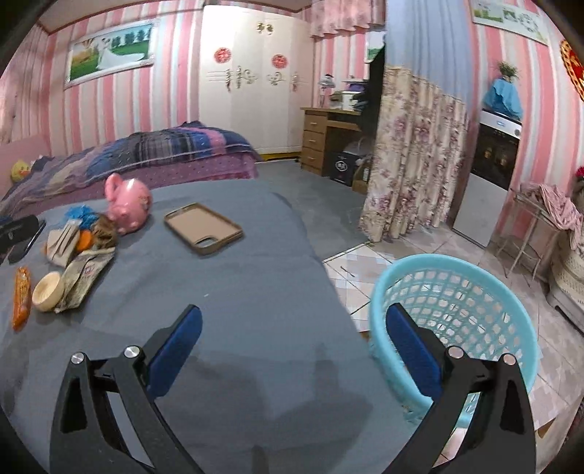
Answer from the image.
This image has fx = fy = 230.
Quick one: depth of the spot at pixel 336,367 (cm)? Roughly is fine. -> The depth of the spot at pixel 336,367 is 16 cm.
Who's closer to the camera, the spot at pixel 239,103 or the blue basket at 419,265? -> Of the two, the spot at pixel 239,103 and the blue basket at 419,265, the one nearest the camera is the blue basket at 419,265.
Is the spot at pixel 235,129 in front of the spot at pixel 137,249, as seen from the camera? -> No
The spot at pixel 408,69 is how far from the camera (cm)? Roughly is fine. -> Seen from the camera, the spot at pixel 408,69 lies at a depth of 69 cm.
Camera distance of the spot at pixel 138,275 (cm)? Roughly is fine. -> Along the camera's viewing axis, the spot at pixel 138,275 is 23 cm out.
